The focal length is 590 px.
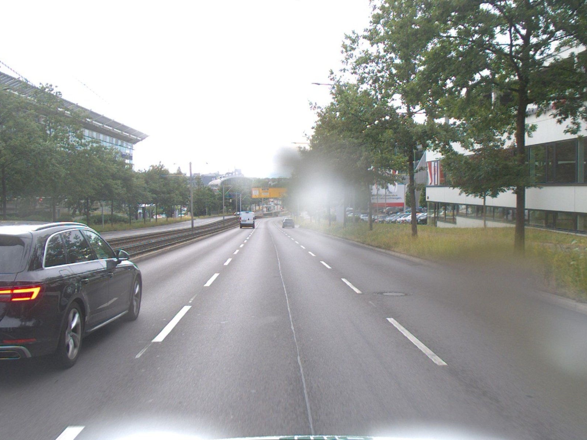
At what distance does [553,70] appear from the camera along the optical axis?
15.3m

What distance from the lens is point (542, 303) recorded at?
34.9ft

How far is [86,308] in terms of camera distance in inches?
245

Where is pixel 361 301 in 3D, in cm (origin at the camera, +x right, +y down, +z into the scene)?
(126, 144, 1100)

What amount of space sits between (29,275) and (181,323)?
356 cm

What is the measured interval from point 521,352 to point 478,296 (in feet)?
16.6

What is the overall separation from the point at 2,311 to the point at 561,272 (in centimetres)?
1082

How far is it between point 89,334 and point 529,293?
869cm

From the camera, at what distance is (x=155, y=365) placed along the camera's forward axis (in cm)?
614

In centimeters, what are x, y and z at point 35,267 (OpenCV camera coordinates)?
(-235, 42, 542)

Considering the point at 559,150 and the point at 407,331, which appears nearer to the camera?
the point at 407,331

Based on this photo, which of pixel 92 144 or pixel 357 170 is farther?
pixel 92 144

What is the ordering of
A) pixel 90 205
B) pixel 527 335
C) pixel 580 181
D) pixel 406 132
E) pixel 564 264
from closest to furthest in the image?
pixel 527 335, pixel 564 264, pixel 406 132, pixel 580 181, pixel 90 205

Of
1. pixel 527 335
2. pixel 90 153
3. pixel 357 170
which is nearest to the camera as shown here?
pixel 527 335

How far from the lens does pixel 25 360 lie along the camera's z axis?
4804 millimetres

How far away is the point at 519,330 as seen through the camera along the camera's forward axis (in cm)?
815

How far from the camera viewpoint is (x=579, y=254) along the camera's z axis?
11285 millimetres

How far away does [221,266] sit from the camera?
18478 millimetres

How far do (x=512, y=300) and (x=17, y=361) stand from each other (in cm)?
900

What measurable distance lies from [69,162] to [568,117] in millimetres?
55915

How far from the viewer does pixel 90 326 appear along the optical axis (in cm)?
658

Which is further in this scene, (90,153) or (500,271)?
(90,153)

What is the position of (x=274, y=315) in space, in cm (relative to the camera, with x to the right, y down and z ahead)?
(-29, 143, 927)
